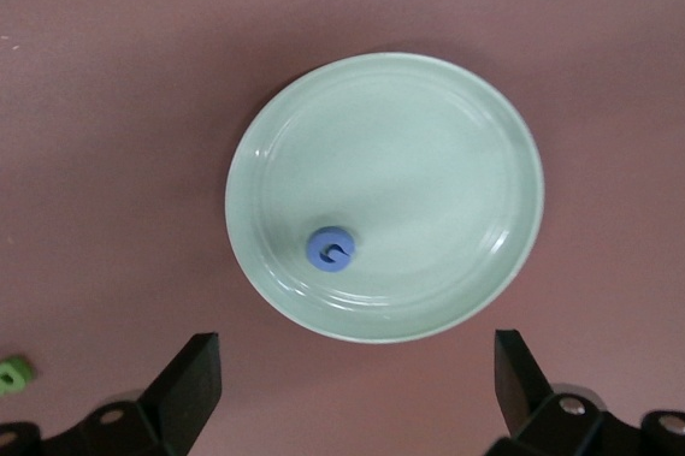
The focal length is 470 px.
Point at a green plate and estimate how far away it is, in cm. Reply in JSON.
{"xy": [397, 155], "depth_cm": 30.0}
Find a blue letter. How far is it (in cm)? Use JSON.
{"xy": [330, 248], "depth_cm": 31.4}
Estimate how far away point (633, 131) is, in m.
0.313
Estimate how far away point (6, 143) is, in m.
0.279
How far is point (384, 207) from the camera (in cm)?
31.2
